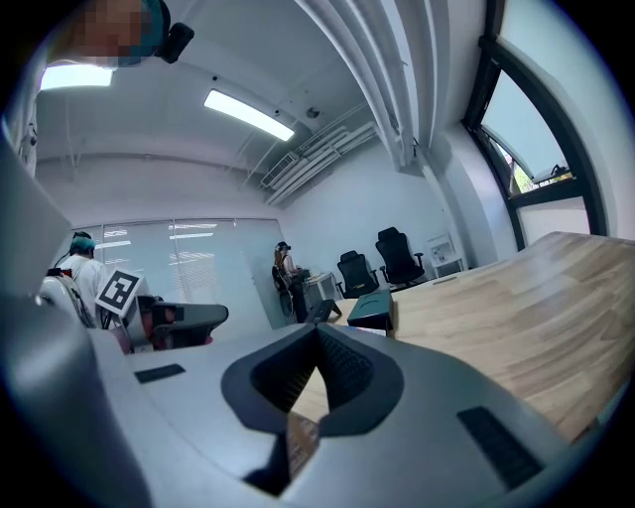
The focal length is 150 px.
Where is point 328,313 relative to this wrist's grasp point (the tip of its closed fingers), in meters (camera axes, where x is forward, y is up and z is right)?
(0.580, -0.246, 0.062)

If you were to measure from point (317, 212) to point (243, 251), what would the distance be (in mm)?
1708

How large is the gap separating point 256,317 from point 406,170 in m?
3.678

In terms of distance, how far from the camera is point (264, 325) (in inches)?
98.76

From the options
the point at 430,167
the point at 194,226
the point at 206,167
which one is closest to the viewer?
the point at 430,167

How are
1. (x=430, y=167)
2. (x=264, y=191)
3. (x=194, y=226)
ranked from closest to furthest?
(x=430, y=167) < (x=194, y=226) < (x=264, y=191)

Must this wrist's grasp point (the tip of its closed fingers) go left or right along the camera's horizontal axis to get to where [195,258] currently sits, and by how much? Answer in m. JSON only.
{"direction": "left", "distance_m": 1.910}

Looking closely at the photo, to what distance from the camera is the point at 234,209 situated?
2782 mm

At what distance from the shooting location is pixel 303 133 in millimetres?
2521

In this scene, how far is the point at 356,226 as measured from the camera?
9.001 ft

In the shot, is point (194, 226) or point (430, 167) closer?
point (430, 167)

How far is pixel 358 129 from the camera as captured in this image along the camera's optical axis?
1.999 m

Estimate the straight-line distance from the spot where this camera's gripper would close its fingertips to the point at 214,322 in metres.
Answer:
0.154

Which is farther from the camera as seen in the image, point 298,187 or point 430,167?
point 298,187

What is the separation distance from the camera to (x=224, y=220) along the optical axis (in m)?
2.559

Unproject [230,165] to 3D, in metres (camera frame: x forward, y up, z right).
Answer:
(2.654, 1.811, -1.831)

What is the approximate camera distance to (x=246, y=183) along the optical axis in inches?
124.91

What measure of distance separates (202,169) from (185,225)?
4.336 ft

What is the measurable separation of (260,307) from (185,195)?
2.438 metres

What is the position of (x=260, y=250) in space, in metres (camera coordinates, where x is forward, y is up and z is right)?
(2.997, 0.008, -1.183)

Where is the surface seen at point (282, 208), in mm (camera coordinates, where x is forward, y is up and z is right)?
(3760, 1094, -914)

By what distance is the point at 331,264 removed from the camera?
3.116 m

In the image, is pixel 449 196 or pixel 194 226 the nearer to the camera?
pixel 449 196

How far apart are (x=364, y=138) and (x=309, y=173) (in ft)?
4.016

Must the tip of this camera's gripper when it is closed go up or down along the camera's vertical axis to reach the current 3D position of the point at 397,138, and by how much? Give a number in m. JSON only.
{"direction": "up", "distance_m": 1.697}

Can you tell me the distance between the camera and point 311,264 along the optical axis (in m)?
3.397

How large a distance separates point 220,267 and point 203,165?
2175mm
